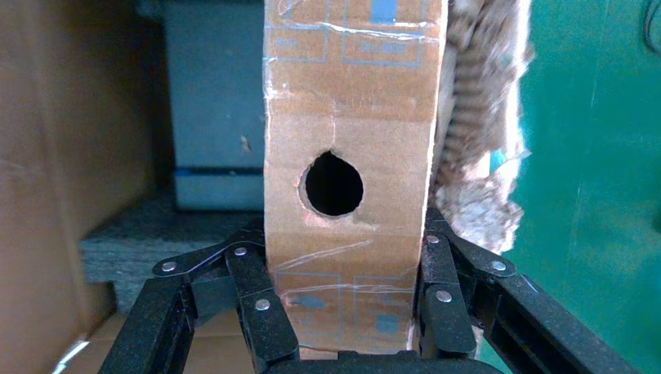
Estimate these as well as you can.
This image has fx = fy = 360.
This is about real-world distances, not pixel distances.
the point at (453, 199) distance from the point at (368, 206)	117 mm
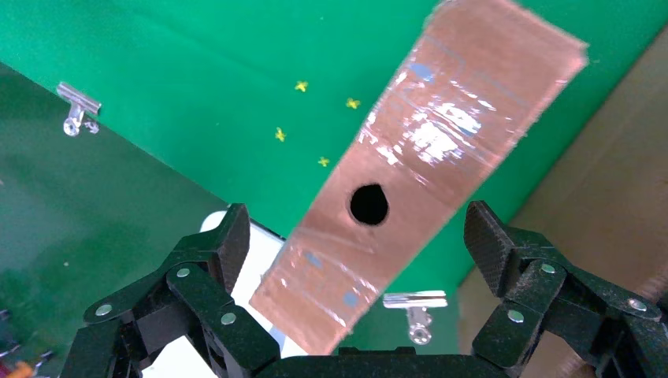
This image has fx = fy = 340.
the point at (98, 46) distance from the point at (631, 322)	570 mm
